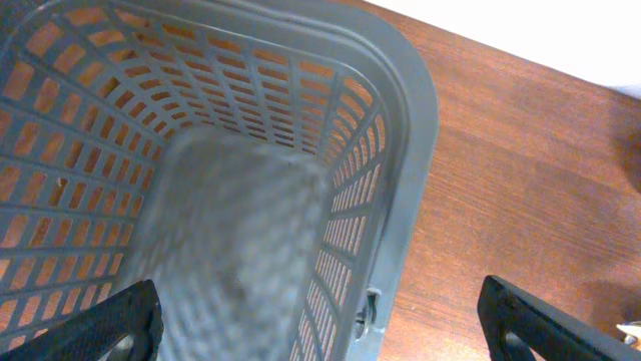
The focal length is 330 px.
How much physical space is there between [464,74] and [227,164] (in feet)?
1.235

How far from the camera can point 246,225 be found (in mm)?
423

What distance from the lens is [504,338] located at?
8.3cm

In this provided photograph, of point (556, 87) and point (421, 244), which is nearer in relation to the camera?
point (421, 244)

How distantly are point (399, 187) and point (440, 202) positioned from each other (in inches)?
12.52

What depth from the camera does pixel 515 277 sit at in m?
0.446

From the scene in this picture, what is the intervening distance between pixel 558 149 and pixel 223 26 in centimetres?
49.5

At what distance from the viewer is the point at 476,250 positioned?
1.481 ft

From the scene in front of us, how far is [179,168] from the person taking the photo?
17.03 inches

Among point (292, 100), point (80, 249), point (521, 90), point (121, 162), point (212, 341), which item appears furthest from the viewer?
point (521, 90)

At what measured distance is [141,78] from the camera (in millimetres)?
325

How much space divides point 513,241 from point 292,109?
1.195ft

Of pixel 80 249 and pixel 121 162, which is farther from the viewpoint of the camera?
pixel 121 162

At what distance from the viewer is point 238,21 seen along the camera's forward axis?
20.6 centimetres

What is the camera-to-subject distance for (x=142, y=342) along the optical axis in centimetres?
8.7

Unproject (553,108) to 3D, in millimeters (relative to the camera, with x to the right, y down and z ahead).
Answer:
(351, -110, 487)

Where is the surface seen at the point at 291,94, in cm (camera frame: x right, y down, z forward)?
(-2.5, -7.4, 27.7)

